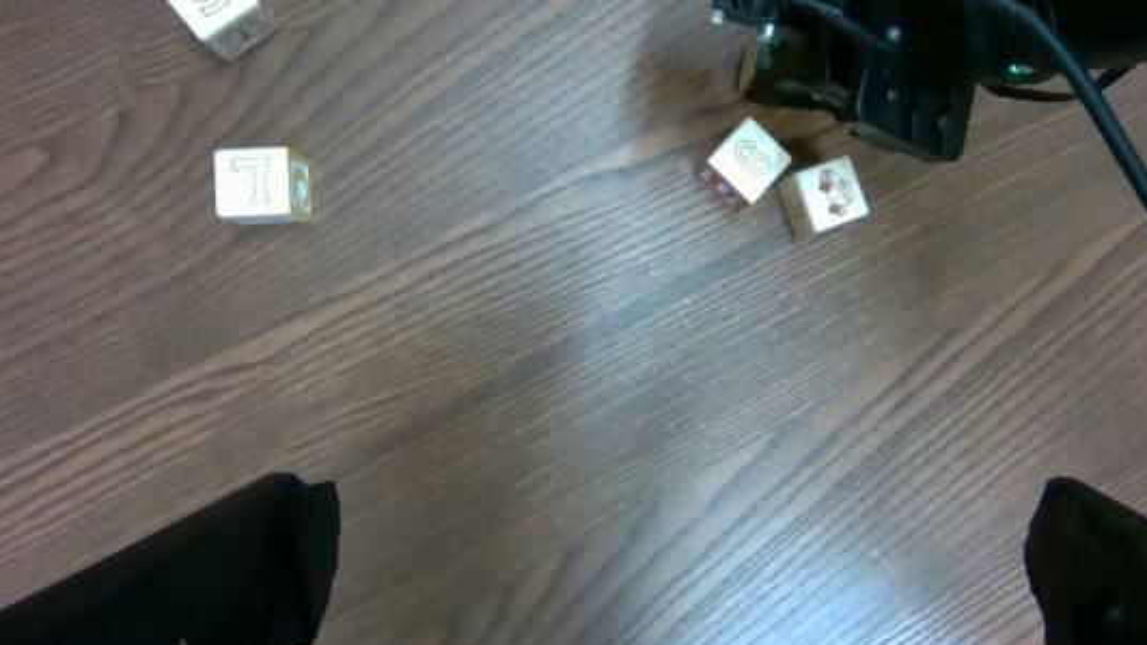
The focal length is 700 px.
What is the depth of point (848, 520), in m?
0.36
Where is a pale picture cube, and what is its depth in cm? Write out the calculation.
Position in the image: (261, 180)
Opposite edges: (263, 147), (263, 223)
Span in pixels = 223 - 147 = 76 px
Physical span ~ 3.3 cm
Distance from the camera = focal length * physical span / span in pixels = 700 * 3.3 / 76 = 30.4 cm
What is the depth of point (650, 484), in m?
0.35
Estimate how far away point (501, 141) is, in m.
0.35
